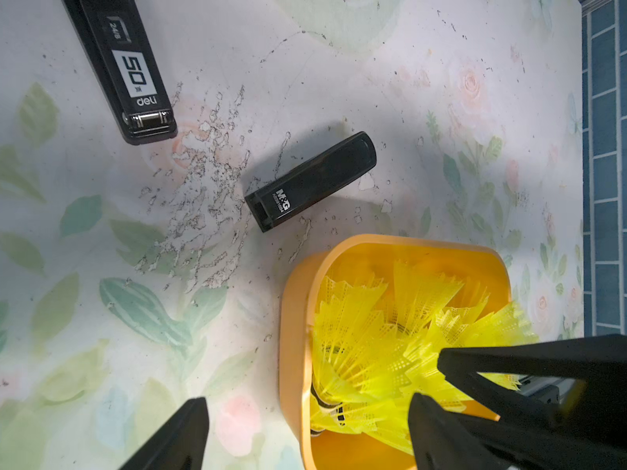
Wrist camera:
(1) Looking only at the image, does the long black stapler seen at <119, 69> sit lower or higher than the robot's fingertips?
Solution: Higher
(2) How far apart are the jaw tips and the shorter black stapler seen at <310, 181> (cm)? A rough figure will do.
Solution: 13cm
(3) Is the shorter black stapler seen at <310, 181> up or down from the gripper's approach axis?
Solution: Up
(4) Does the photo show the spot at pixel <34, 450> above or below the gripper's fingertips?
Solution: Below
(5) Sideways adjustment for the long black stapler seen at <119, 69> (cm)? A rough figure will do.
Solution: Left: 10cm
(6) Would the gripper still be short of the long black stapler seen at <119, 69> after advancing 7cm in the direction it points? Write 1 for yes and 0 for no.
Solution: 1
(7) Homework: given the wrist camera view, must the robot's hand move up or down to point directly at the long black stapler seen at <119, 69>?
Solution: Up
